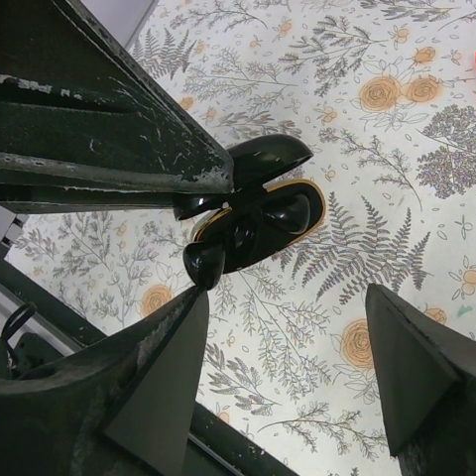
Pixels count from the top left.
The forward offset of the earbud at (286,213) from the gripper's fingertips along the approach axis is 2.8 centimetres.
